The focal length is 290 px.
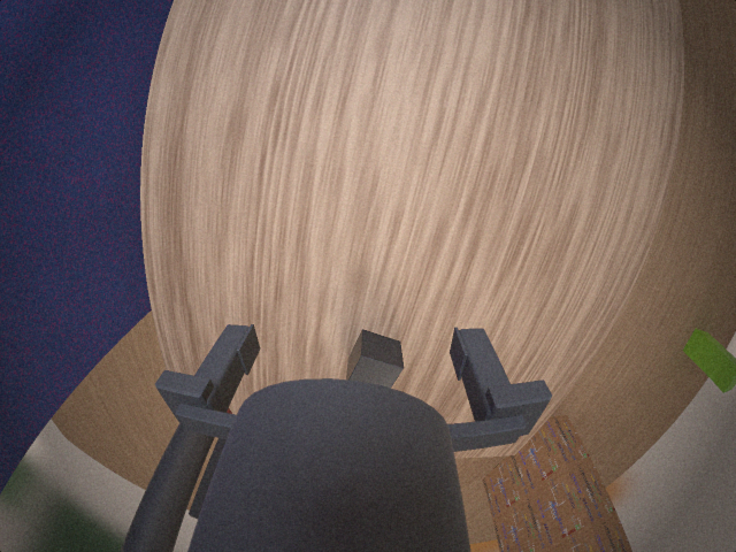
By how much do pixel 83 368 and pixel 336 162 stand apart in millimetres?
587

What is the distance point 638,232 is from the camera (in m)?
0.238

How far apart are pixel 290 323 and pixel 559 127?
33.4cm

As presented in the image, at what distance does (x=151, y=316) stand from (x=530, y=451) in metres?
2.232

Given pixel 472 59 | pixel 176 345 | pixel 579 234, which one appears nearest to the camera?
pixel 472 59

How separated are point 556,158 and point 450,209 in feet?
0.396

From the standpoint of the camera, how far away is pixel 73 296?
0.302m

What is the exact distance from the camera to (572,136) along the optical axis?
7.95 inches

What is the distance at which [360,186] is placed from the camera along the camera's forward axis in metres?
0.232

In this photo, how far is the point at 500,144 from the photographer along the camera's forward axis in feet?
0.695

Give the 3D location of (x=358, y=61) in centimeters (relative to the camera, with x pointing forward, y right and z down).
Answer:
(18.6, -0.8, -17.4)

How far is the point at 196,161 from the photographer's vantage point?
0.219 metres

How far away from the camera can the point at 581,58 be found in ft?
0.542

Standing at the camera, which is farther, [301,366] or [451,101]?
[301,366]

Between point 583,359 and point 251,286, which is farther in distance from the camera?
point 583,359

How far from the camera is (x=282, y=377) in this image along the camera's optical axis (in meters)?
0.324

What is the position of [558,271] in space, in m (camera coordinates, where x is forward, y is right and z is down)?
(0.262, 0.205, -0.004)

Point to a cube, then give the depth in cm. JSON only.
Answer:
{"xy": [375, 359], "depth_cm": 25.4}
